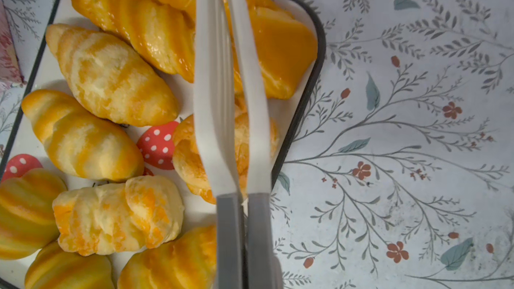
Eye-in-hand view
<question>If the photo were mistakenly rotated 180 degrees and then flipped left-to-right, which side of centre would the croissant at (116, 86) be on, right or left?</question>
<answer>left</answer>
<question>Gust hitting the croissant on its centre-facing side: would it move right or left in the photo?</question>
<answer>left</answer>
